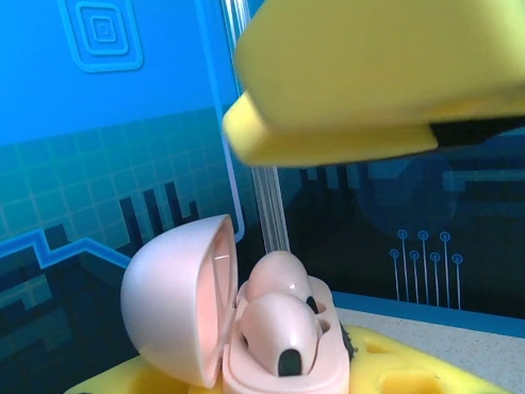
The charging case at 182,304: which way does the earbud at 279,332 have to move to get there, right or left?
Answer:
Left
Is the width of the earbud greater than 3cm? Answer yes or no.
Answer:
No
